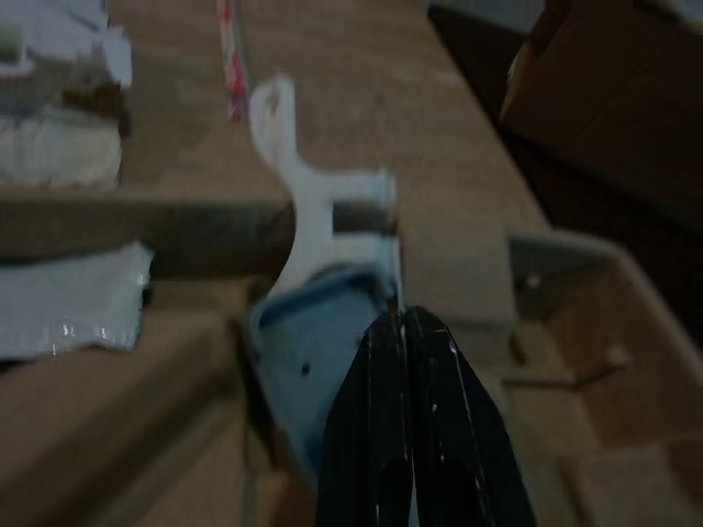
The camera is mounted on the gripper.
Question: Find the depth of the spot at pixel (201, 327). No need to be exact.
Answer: 5 inches

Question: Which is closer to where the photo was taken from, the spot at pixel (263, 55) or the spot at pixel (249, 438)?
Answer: the spot at pixel (249, 438)

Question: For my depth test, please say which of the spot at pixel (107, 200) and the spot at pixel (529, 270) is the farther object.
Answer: the spot at pixel (529, 270)

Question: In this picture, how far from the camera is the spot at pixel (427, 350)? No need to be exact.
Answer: 3 inches

